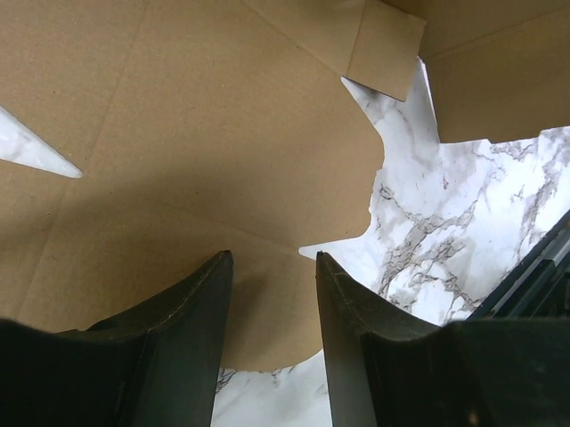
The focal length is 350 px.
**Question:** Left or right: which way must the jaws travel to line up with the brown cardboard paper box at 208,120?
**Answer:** left

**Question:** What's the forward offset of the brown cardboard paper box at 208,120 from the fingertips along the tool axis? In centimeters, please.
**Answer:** 4.7 centimeters

